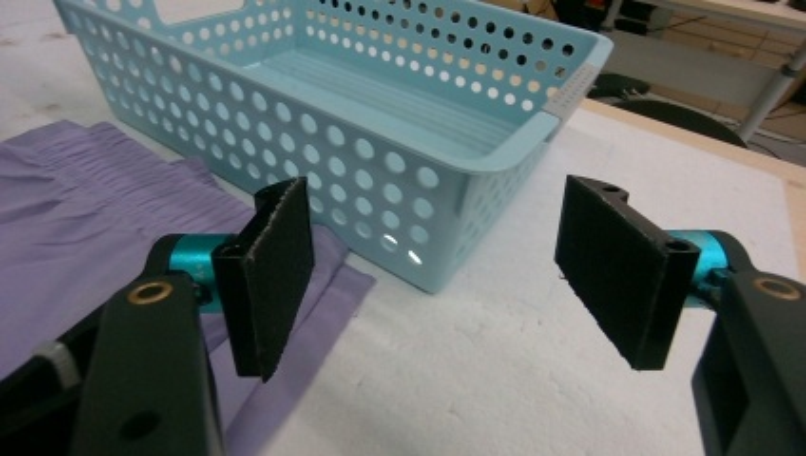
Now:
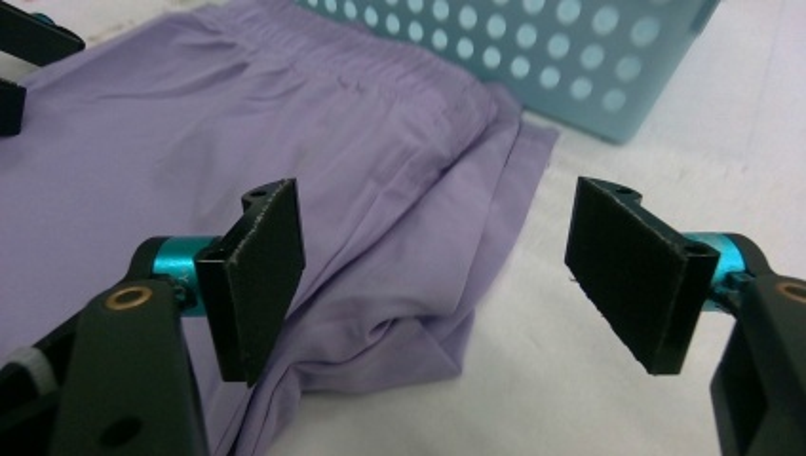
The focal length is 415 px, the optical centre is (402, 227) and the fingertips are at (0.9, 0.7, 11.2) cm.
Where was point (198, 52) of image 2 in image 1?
[9, 183]
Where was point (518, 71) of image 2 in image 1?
[338, 219]
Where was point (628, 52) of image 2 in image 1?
[415, 221]
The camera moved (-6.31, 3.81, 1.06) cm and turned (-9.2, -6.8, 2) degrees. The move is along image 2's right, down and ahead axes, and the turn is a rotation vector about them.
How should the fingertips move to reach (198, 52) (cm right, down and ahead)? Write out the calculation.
In image 1: (9, 183)
Lens distortion: small
Corrected for the turn = (9, 183) rotated by (9.2, 6.8, -2) degrees = (83, 134)
Parallax in x = 83 - 198 = -115 px
Pixels from centre = 83 - 402 = -319 px
Depth = (focal length * move right - pixels from centre * move ahead) / parallax = (415 * (-6.31) - (-319) * 1.06) / (-115) = (-2618.65 - (-338.14)) / (-115) = -2280.51 / (-115) = 19.8 cm
Right of the camera ~ -9.8 cm
Down from the camera ~ -8.5 cm
From the fingertips = (right, down, depth) - fingertips = (-9.8, -8.5, 19.8) - (0.9, 0.7, 11.2) = (-10.7, -9.2, 8.6) cm
Is that point where the fingertips would close? no
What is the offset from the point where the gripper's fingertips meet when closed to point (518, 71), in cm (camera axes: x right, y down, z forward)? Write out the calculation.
In image 1: (338, 219)
Lens distortion: small
Corrected for the turn = (338, 219) rotated by (9.2, 6.8, -2) degrees = (386, 153)
Parallax in x = 386 - 518 = -132 px
Pixels from centre = 386 - 402 = -16 px
Depth = (focal length * move right - pixels from centre * move ahead) / parallax = (415 * (-6.31) - (-16) * 1.06) / (-132) = (-2618.65 - (-16.96)) / (-132) = -2601.69 / (-132) = 19.7 cm
Right of the camera = (x - centre x) * depth / focal length = (518 - 402) * 19.7 / 415 = 5.5 cm
Down from the camera = (y - centre y) * depth / focal length = (71 - 227) * 19.7 / 415 = -7.4 cm
From the fingertips = (right, down, depth) - fingertips = (5.5, -7.4, 19.7) - (0.9, 0.7, 11.2) = (4.6, -8.1, 8.5) cm
Is that point where the fingertips would close? no
